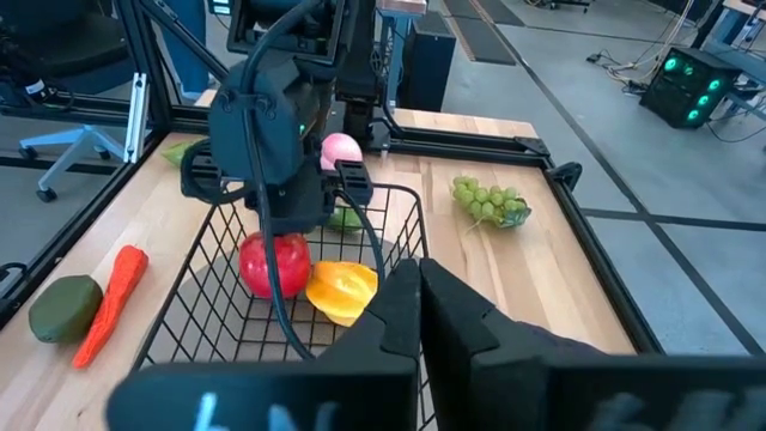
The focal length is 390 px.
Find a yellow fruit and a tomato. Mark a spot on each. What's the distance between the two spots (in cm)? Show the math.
Yellow fruit: at (341, 290), depth ≈ 42.2 cm
Tomato: at (292, 260), depth ≈ 39.2 cm
Offset across the image ≈ 5.9 cm
Depth offset = 42.2 - 39.2 = 3.0 cm
Straight-line distance = sqrt(offset across the image^2 + depth offset^2) = sqrt(5.9^2 + 3.0^2) = 6.6 cm
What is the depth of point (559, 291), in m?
0.527
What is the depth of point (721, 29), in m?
3.326
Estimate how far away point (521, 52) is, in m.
4.305
